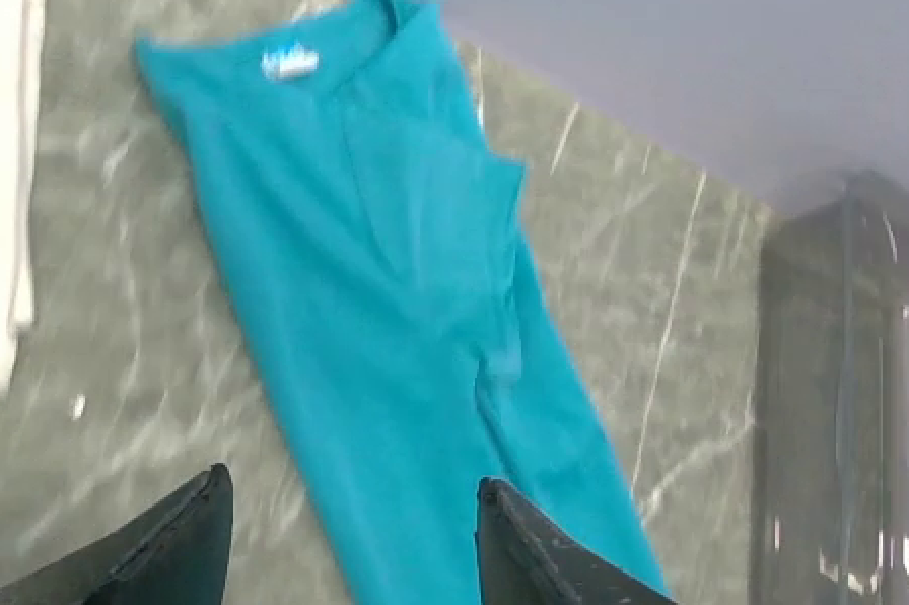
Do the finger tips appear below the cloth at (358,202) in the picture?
Yes.

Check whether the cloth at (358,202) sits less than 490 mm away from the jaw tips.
Yes.

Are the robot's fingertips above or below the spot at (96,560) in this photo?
Above.

